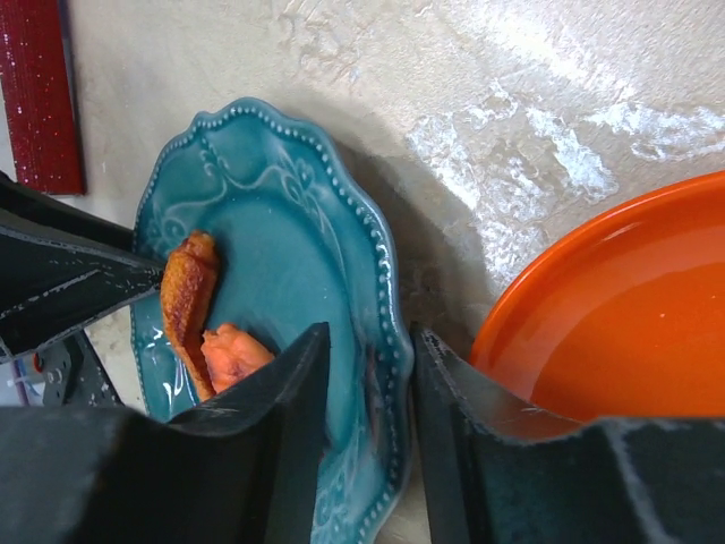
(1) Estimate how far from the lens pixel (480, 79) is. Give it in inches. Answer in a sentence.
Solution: Along the camera's viewing axis, pixel (480, 79) is 5.4 in out.
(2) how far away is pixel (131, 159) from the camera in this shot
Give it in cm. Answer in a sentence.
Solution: Seen from the camera, pixel (131, 159) lies at a depth of 28.3 cm.
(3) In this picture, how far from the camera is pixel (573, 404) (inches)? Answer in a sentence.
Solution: Pixel (573, 404) sits 4.9 in from the camera.
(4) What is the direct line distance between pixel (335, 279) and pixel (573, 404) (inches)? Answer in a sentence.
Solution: The straight-line distance between pixel (335, 279) and pixel (573, 404) is 3.4 in.
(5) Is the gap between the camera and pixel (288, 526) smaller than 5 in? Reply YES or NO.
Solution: YES
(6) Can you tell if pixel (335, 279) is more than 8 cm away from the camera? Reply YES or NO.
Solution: YES
